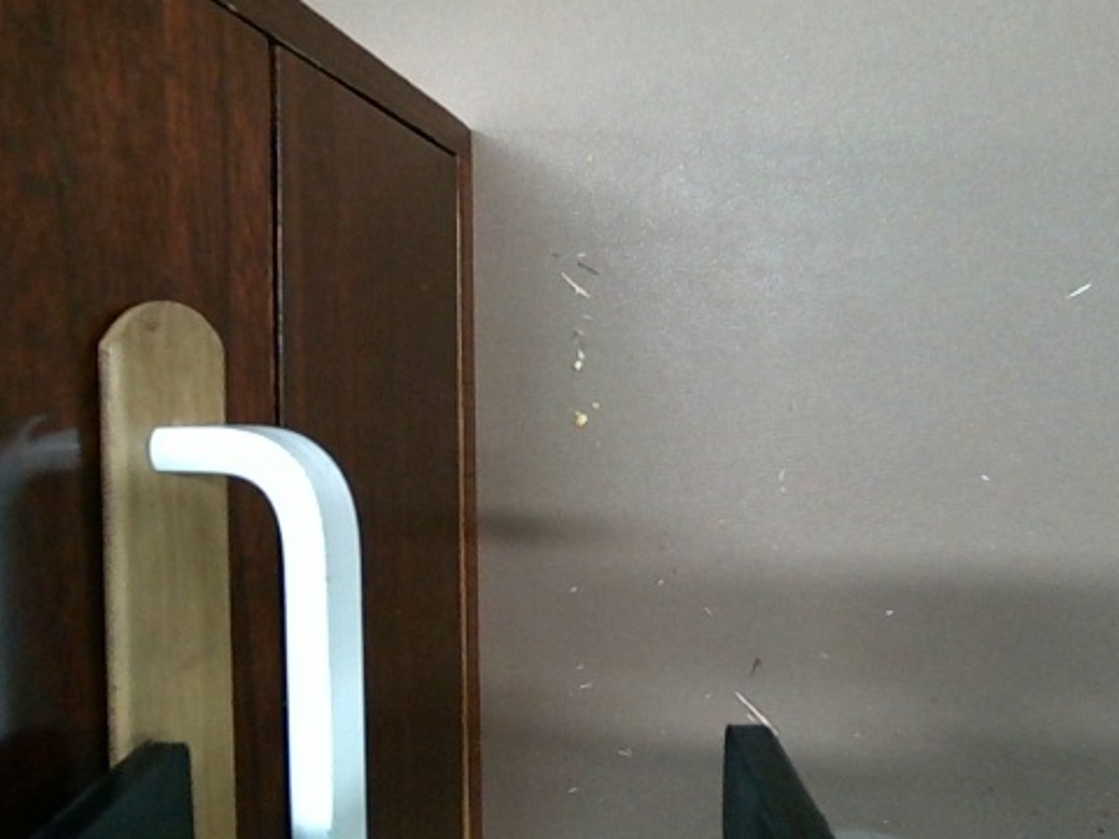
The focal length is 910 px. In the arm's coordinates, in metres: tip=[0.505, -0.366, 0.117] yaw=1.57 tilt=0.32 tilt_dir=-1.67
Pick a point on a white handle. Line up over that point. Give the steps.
White handle: pixel (306, 488)
Spot straight below the gripper: (611, 587)
Gap right in the picture ≈ -0.011 m
Gap up in the picture ≈ 0.053 m
Picture right, in the arm's axes = (cos(yaw), sin(yaw)) = (cos(1.57), sin(1.57)) = (0.001, 1.000)
Picture up, in the arm's axes = (-sin(yaw), cos(yaw)) = (-1.000, 0.001)
Move = gap right × picture right + gap up × picture up = -0.011 × (0.001, 1.000) + 0.053 × (-1.000, 0.001) = (-0.053, -0.011) m
Target = tip + move = (0.505, -0.366) + (-0.053, -0.011) = (0.452, -0.377) m
Distance to move = √((-0.053)² + (-0.011)²) = 0.054 m
Lined up before the move (within 0.02 m)? 0.054 ≥ 0.02, so no
